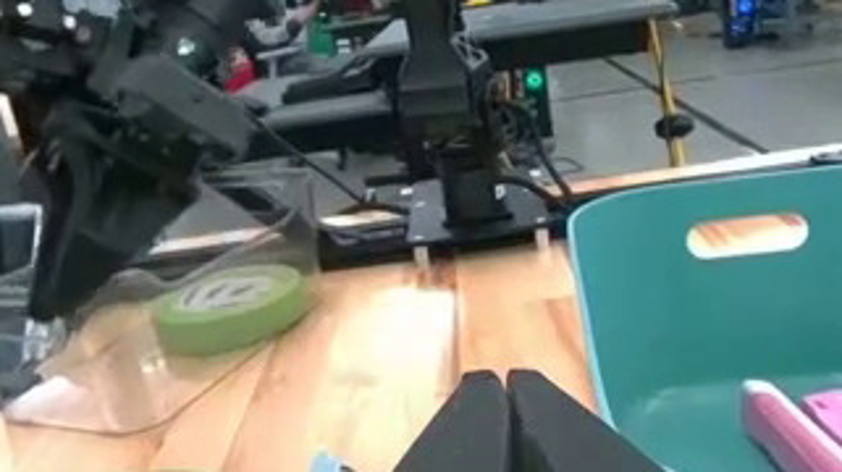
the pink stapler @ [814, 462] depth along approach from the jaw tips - 8.0 in
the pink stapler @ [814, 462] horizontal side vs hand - right
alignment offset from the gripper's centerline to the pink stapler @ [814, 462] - 5.8 in right, 5.7 in down
